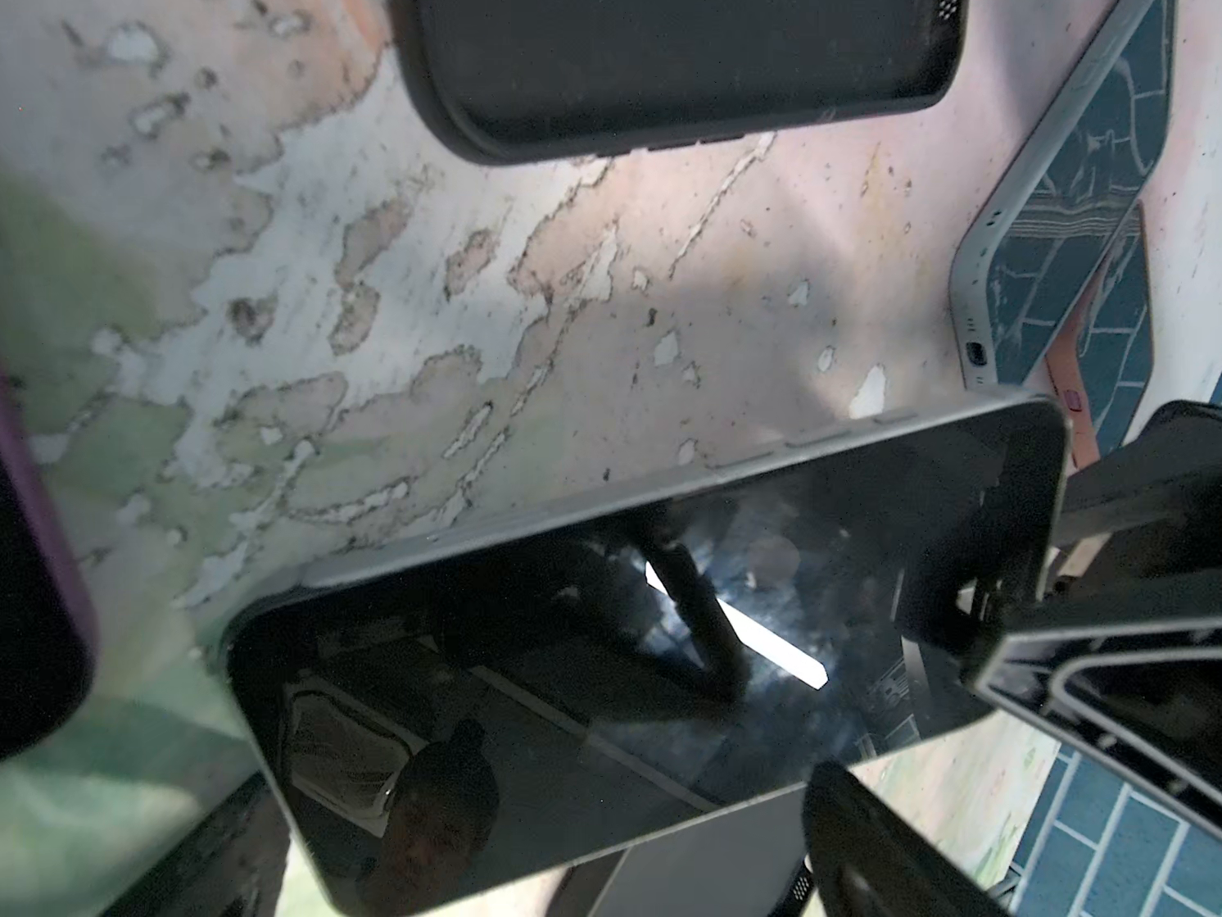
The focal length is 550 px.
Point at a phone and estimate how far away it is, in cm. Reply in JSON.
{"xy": [1035, 242], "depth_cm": 18.7}
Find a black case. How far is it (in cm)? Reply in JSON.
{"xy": [577, 44], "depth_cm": 8.9}
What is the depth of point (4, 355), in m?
0.064
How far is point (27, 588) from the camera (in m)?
0.065
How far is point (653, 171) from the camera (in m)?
0.108
